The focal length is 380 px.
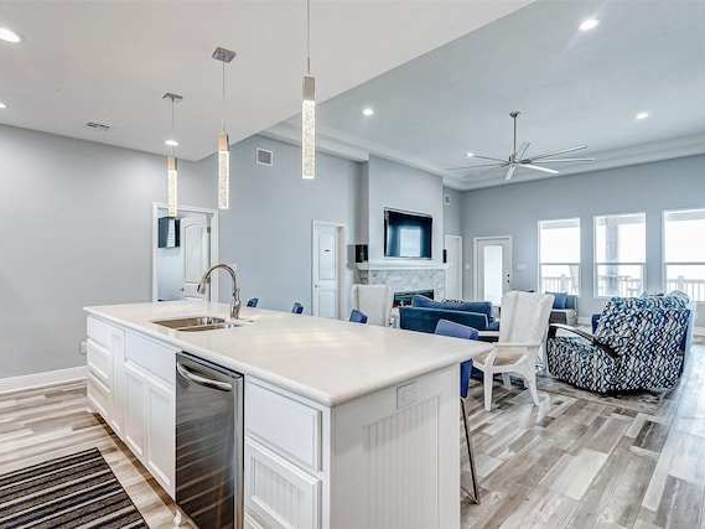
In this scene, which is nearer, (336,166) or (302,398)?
(302,398)

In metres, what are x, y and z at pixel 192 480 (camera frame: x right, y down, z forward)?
(-0.72, 0.97, 1.72)

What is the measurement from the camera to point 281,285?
5.98 m

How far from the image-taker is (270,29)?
7.70 ft

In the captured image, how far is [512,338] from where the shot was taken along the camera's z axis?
12.1 feet

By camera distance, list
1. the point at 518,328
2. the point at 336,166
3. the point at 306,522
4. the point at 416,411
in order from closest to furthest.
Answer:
the point at 306,522 < the point at 416,411 < the point at 518,328 < the point at 336,166

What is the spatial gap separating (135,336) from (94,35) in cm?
186

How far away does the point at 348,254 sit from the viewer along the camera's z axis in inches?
276

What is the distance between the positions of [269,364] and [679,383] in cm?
465

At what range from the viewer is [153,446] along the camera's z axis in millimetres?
2067

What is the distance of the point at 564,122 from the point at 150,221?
5926 millimetres

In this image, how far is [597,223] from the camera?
805 cm

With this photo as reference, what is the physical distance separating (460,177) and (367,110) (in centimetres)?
473

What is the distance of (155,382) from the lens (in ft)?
6.65

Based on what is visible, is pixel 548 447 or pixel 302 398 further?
pixel 548 447

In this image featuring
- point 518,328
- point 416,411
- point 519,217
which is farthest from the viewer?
point 519,217

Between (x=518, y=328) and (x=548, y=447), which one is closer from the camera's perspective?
(x=548, y=447)

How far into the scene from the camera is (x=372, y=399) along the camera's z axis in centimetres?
124

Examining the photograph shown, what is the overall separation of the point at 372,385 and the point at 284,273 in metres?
4.97

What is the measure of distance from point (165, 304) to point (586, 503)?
3.39 m

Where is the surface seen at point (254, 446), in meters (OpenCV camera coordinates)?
(-0.35, 0.66, 1.39)

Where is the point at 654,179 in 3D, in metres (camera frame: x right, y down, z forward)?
(5.76, -1.63, 7.34)

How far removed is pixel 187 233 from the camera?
5.67 m
